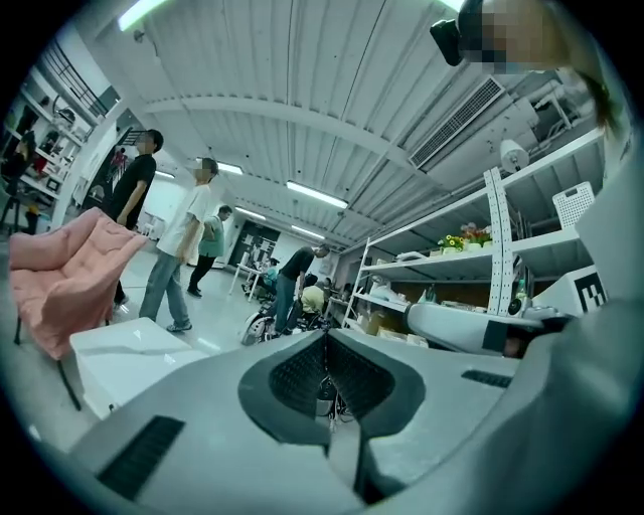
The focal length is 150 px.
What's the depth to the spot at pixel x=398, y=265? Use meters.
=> Approximately 1.52 meters.
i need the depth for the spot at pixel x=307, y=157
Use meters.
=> 2.38 meters.
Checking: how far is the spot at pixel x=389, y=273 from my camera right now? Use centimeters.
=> Estimated at 196 centimeters.
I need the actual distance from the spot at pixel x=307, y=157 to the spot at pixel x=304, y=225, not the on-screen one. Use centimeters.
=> I get 316 centimeters.
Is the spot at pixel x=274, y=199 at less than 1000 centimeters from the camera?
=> yes
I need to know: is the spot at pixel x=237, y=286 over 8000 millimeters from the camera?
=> no
